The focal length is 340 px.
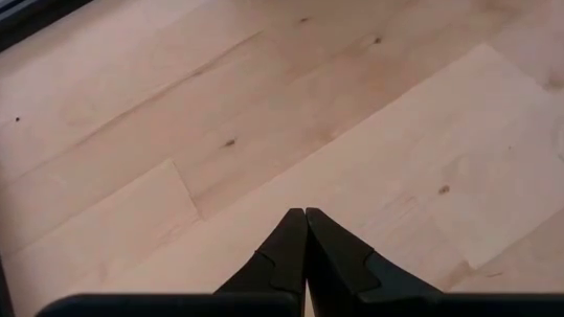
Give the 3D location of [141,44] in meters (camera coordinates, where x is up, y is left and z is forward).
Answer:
(0.082, 0.101, 0.243)

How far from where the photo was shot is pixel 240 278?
62 mm

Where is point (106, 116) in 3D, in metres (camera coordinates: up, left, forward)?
(0.028, 0.117, 0.221)

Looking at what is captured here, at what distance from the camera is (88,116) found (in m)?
0.223

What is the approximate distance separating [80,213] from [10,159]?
0.070 meters

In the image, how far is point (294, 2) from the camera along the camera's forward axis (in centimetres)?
24.2

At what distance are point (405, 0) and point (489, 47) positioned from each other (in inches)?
2.42

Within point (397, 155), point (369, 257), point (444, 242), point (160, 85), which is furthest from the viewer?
point (160, 85)

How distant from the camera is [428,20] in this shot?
22.2cm

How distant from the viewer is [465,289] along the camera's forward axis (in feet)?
0.521

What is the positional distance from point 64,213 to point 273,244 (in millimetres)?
176

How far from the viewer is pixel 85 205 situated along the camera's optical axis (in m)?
0.197

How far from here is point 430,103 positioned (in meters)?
0.199

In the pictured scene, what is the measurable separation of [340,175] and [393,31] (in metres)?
0.105

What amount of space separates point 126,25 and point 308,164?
0.177m

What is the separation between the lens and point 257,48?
22.9 cm

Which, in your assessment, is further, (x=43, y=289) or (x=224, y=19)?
(x=224, y=19)

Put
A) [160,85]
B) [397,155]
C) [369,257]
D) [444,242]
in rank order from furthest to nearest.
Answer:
[160,85] → [397,155] → [444,242] → [369,257]

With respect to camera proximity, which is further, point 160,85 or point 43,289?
point 160,85

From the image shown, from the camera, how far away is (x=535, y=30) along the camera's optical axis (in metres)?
0.210

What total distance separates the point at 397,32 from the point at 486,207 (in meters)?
0.120

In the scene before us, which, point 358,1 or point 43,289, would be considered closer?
point 43,289

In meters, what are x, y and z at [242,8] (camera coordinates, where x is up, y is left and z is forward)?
(0.107, 0.029, 0.245)
